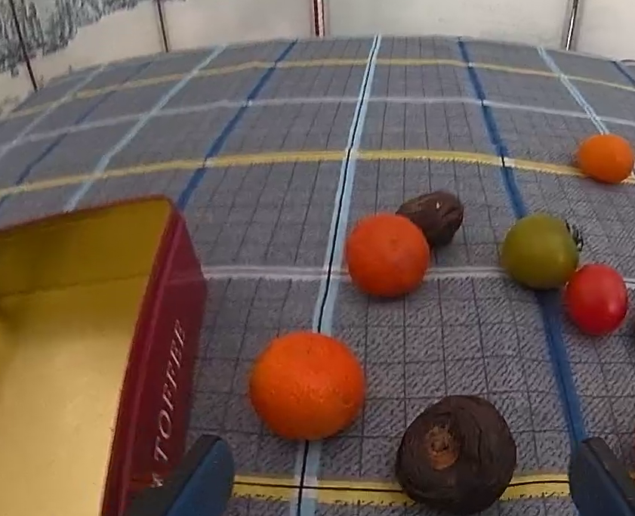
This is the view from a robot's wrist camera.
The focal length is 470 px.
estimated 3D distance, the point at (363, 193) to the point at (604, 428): 185 millimeters.
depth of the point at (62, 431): 173 millimeters.
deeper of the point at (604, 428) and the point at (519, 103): The point at (519, 103).
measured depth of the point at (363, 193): 273 millimeters.
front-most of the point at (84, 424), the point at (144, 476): The point at (144, 476).
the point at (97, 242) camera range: 219 millimeters.
